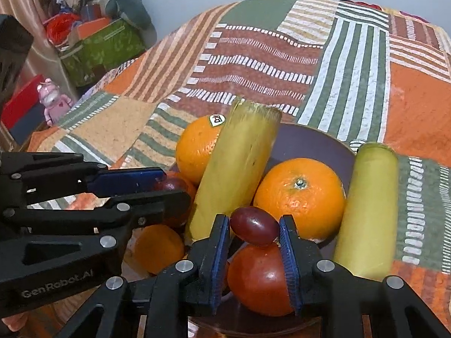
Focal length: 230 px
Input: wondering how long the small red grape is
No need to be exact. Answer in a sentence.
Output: In real life, the small red grape is about 26 mm long.
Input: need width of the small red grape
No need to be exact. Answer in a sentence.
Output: The physical width of the small red grape comes out to 18 mm.
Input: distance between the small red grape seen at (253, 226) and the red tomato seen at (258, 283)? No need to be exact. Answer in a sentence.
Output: Between the small red grape and the red tomato, the distance is 32 mm.
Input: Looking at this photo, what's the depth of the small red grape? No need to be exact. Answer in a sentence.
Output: The estimated depth of the small red grape from the camera is 110 mm.
